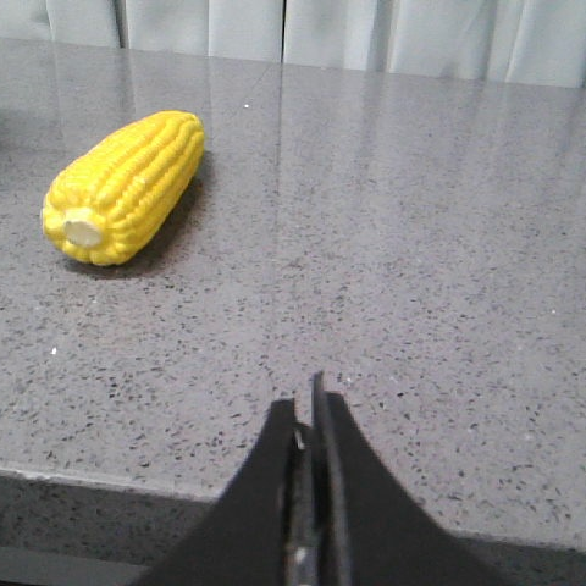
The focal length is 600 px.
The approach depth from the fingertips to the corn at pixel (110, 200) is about 0.17m.
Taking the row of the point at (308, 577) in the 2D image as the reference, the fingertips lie above it.
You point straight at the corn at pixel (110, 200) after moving 0.09m to the left and 0.01m up.
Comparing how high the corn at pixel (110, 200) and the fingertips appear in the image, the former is higher.
